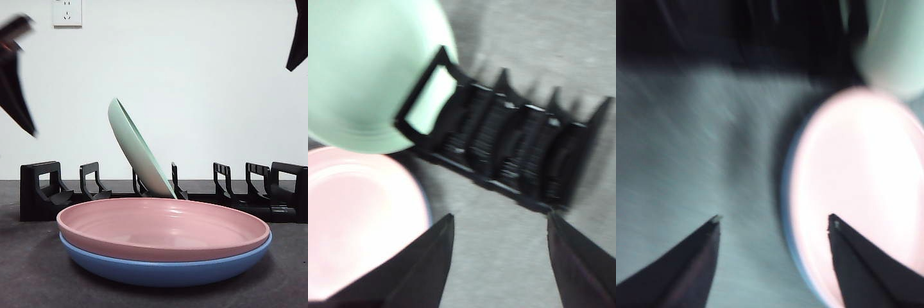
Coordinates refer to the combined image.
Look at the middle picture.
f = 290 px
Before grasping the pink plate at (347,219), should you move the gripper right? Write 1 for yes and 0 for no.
0
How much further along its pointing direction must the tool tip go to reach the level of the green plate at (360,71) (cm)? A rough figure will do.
20 cm from the fingertips.
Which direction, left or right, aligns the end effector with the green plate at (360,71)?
Left, no doubt.
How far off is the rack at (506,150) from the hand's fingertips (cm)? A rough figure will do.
I estimate 20 cm.
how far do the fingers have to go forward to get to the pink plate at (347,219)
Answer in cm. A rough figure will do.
About 17 cm.
